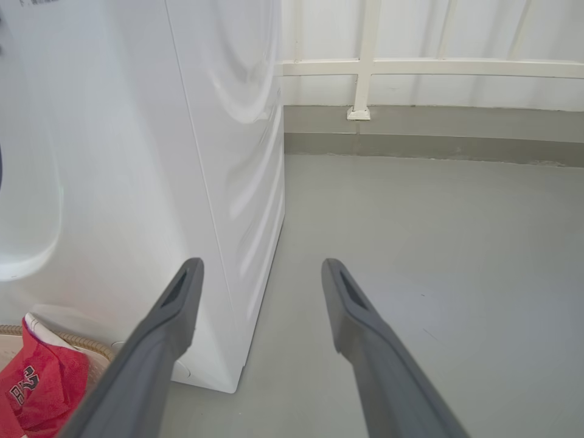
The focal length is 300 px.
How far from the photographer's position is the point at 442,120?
3.136ft

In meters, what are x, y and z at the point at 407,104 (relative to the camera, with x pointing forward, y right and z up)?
(1.047, 0.387, 0.388)

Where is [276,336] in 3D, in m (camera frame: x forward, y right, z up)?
(0.470, -0.025, -0.186)

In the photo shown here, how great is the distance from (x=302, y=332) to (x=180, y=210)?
353 millimetres

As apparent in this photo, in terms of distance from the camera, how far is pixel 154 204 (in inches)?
7.13

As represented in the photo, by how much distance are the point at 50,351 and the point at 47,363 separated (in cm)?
1.3

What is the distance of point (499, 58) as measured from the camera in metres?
0.880

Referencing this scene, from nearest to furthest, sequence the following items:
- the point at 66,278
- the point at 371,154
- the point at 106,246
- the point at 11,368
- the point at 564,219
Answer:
1. the point at 106,246
2. the point at 66,278
3. the point at 11,368
4. the point at 564,219
5. the point at 371,154

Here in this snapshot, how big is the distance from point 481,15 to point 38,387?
1203 millimetres

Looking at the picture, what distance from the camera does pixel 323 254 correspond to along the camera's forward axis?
24.01 inches

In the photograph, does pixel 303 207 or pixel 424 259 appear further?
pixel 303 207

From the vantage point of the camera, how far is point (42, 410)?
28.2cm

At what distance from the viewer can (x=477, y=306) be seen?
0.522 metres

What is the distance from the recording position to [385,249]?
62.6cm

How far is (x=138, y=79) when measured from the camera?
13.8 cm

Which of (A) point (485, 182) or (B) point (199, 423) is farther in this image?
(A) point (485, 182)

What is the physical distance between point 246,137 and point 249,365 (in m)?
0.324

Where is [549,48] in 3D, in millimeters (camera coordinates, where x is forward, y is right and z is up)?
(853, 703, 465)

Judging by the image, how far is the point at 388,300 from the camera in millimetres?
529

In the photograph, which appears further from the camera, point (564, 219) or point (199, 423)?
point (564, 219)

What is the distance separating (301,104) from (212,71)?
861 mm

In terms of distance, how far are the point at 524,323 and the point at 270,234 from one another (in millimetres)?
422

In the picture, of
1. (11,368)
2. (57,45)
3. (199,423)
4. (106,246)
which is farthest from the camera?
(199,423)
